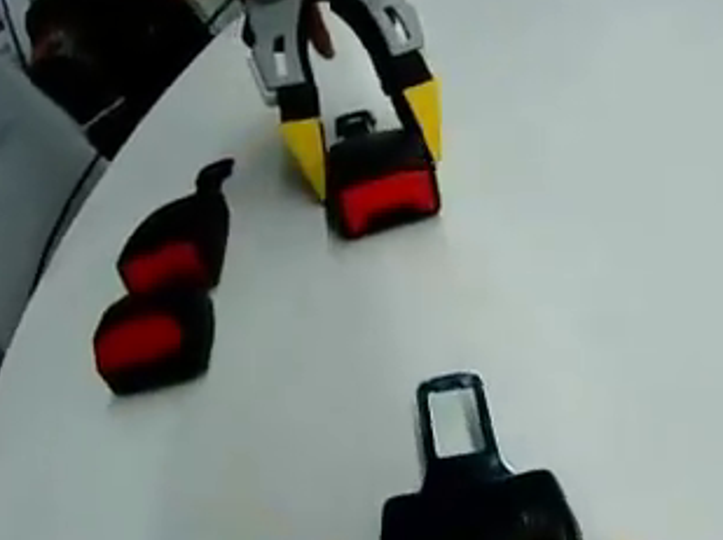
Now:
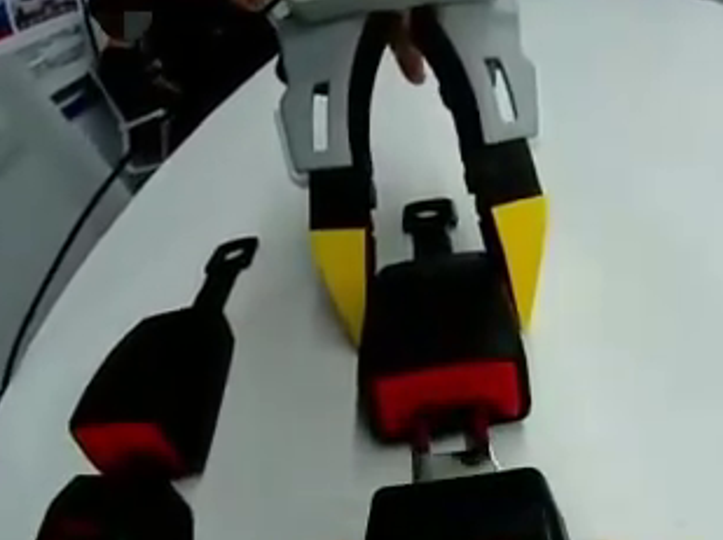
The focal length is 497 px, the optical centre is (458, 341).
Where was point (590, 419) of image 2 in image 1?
[481, 209]
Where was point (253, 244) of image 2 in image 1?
[230, 162]
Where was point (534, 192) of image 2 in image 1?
[429, 78]
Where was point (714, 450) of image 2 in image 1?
[568, 215]
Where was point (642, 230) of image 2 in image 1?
[519, 115]
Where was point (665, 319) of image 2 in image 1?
[533, 157]
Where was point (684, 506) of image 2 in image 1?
[548, 242]
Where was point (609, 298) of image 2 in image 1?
[493, 151]
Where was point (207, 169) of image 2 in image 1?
[173, 130]
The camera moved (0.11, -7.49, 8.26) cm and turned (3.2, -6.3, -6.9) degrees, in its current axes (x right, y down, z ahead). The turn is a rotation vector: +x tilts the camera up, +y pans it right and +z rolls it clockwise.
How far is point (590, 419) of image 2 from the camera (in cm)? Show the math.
Same point in image 1: (481, 209)
Lens distortion: small
Corrected for the turn = (481, 209) rotated by (-3.2, 6.3, 6.9) degrees = (550, 244)
Parallax in y = 244 - 419 = -175 px
Pixels from centre = 244 - 341 = -97 px
Depth = (focal length * move down - pixels from centre * move ahead) / parallax = (497 * (-7.49) - (-97) * 8.26) / (-175) = (-3722.53 - (-801.22)) / (-175) = -2921.31 / (-175) = 16.7 cm
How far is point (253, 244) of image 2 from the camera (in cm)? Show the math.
Same point in image 1: (230, 162)
Lens distortion: too large to triangulate
Depth by eye: about 26.6 cm
